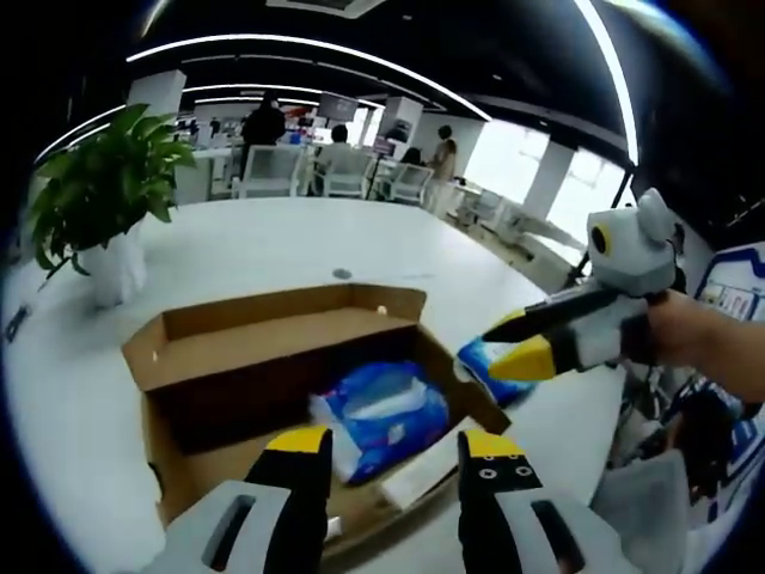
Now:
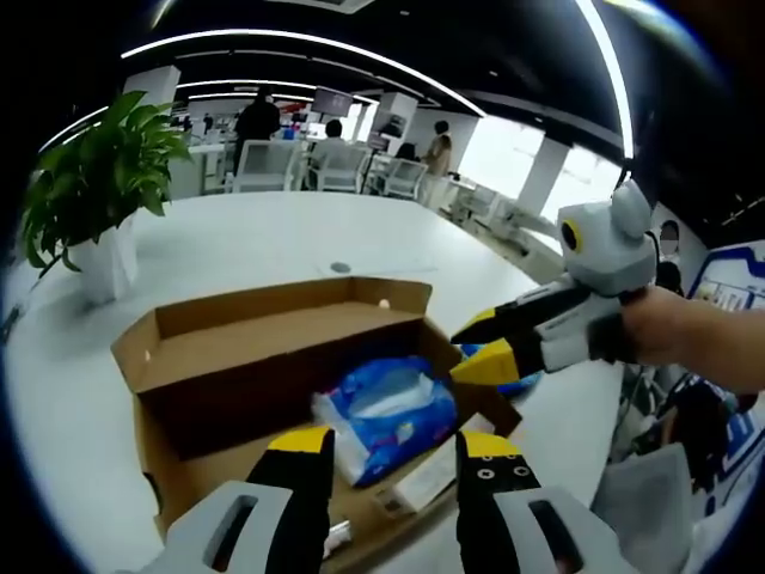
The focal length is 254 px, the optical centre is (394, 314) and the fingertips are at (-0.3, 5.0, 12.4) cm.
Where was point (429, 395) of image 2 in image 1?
[421, 399]
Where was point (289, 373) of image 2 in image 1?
[288, 375]
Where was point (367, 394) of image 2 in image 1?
[361, 396]
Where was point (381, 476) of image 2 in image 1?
[372, 475]
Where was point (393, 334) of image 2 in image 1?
[389, 339]
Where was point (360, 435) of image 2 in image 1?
[353, 436]
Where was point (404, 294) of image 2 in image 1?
[400, 301]
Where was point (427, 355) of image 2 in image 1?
[420, 360]
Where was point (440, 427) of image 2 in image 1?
[431, 430]
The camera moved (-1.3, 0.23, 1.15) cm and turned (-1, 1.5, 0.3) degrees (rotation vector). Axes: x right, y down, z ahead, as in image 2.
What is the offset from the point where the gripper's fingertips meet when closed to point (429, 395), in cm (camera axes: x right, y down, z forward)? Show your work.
Match in image 1: (421, 399)
Lens distortion: too large to triangulate
Depth ≈ 23.4 cm
Right of the camera ≈ 3.3 cm
Down from the camera ≈ 7.8 cm
From the fingertips = (right, down, depth) − fingertips = (3.3, 7.8, 23.4) − (-0.3, 5.0, 12.4) = (3.6, 2.8, 11.0) cm
Would the fingertips close on that exact spot? no
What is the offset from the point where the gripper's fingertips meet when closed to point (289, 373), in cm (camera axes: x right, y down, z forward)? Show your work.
Match in image 1: (288, 375)
Lens distortion: small
Corrected for the turn = (288, 375) rotated by (1, -1.5, -0.3) degrees = (281, 372)
Disparity in x = 281 − 289 = -8 px, too small to triangulate
Depth ≈ 20.0 cm
Right of the camera ≈ -9.0 cm
Down from the camera ≈ 5.1 cm
From the fingertips = (right, down, depth) − fingertips = (-9.0, 5.1, 20.0) − (-0.3, 5.0, 12.4) = (-8.7, 0.1, 7.6) cm
Would the fingertips close on that exact spot? no
